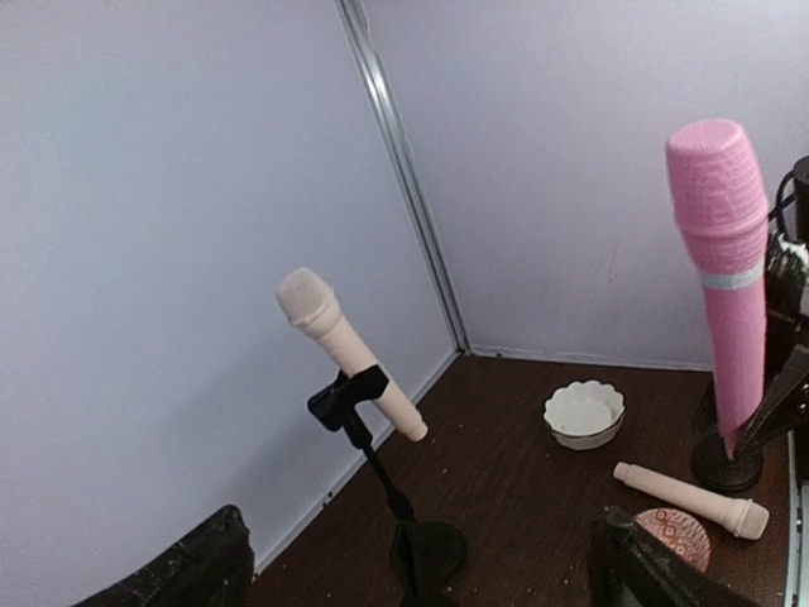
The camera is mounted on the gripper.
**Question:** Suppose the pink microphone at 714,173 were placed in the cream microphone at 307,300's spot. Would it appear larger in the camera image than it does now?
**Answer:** No.

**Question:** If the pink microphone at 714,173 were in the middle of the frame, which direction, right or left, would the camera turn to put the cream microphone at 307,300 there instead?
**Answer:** Left.

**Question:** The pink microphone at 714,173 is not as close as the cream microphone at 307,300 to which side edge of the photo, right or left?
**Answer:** Left.

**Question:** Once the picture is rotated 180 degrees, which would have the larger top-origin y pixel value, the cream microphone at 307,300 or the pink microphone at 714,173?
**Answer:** The pink microphone.

